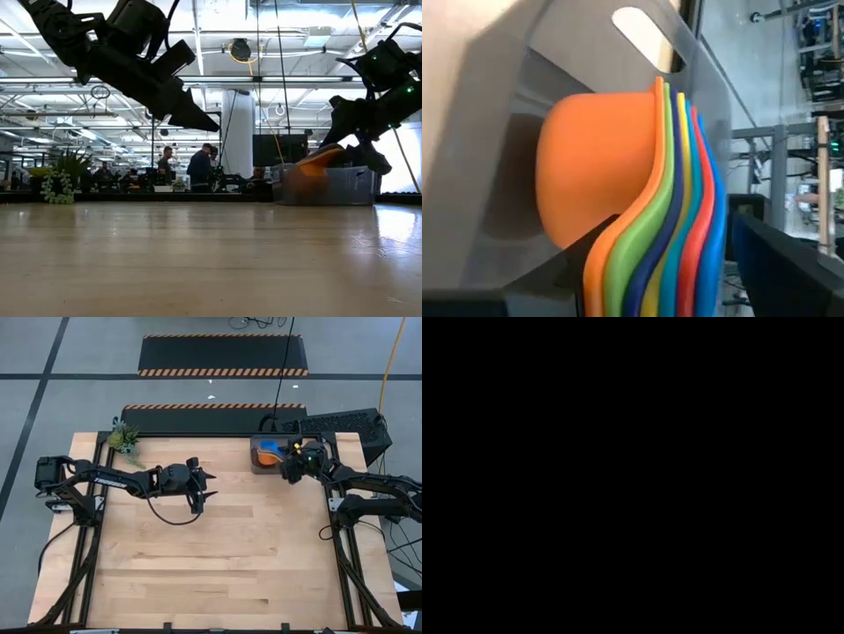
On the wrist cam picture, the measuring cups located at (599, 153) is away from where the fingers aim, vertically, by 2 cm up.
The side offset from the fingertips to the measuring cups located at (599, 153) works out to 3 cm left.
Along the tool axis, the measuring cups located at (599, 153) sits beyond the tool tip by 2 cm.
The sideways correction needed to align the end effector with the outermost blue handle located at (718, 239) is 1 cm right.
